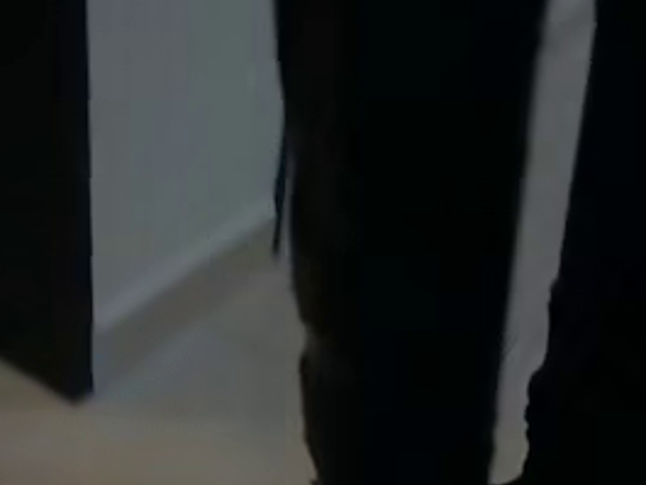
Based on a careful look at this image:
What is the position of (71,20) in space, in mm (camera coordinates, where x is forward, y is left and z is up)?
(787, 192, 166)

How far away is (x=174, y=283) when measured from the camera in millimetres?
1054

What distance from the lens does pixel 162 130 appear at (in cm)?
93.0

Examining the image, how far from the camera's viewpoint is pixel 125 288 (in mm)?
978

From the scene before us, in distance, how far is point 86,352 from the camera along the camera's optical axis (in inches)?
37.34

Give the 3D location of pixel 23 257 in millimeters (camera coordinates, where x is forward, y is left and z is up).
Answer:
(886, 265, -16)

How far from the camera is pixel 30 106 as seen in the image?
818 millimetres

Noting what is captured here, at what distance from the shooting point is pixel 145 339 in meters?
1.038

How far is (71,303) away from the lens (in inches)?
35.64

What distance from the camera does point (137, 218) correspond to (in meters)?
0.954

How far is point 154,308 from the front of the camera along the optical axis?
1038mm

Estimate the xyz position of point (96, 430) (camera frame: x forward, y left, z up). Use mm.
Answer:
(939, 218, -182)
